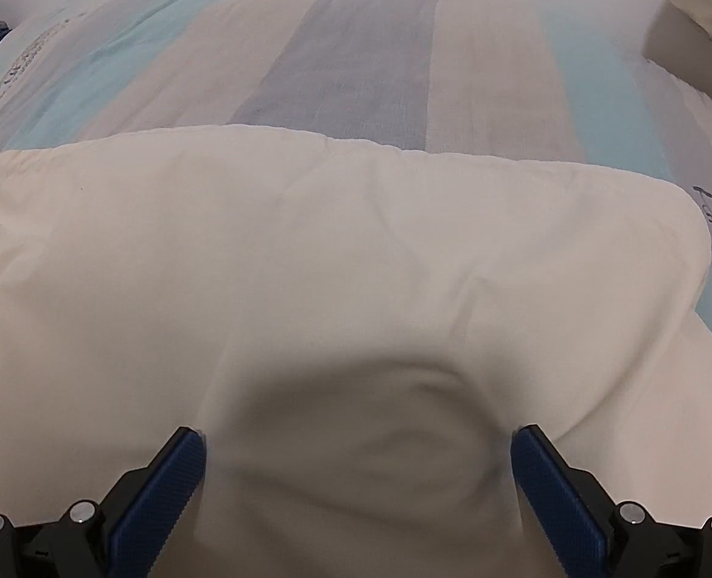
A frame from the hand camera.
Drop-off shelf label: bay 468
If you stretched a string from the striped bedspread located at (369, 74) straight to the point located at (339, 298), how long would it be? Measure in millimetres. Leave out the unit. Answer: 260
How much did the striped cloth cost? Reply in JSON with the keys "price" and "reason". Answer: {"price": null, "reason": "The photo does not show what the cloth cost, so I can't tell."}
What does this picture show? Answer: A gripper with two blue-padded fingers is positioned over a cream-coloured piece of fabric, with a striped cloth in blue, grey and beige behind it.
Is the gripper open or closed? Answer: The gripper is open.
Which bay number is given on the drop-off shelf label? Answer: Bay 468
